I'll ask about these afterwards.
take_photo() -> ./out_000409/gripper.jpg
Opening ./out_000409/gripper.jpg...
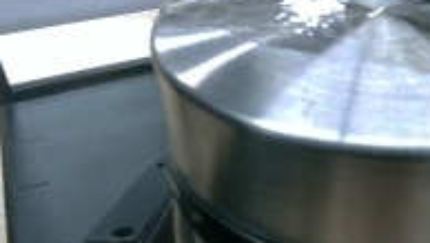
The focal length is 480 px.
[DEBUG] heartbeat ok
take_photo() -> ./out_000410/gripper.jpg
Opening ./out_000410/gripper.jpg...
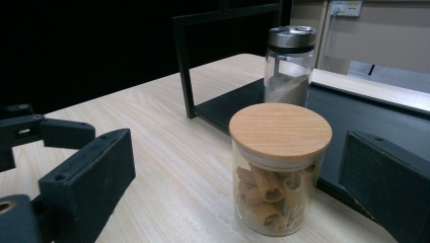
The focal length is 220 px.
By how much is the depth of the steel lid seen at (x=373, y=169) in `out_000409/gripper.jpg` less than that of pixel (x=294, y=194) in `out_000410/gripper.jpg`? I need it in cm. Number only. 10.1
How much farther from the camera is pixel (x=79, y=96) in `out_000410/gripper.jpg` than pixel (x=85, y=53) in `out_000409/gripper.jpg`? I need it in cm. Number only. 27.0
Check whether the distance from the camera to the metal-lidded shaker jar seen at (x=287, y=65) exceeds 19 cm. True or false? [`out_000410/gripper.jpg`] true
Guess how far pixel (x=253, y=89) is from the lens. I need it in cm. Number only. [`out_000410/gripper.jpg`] 37.5
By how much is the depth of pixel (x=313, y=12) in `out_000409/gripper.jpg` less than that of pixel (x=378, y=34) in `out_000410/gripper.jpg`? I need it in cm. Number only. 125.3
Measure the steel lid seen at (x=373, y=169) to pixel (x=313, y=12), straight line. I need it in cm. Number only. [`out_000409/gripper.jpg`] 2.9
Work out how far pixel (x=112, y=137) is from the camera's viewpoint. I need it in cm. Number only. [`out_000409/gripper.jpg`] 28.3
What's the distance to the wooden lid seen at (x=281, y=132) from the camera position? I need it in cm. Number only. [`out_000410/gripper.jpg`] 14.1
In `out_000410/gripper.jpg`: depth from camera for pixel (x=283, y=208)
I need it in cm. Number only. 15.1
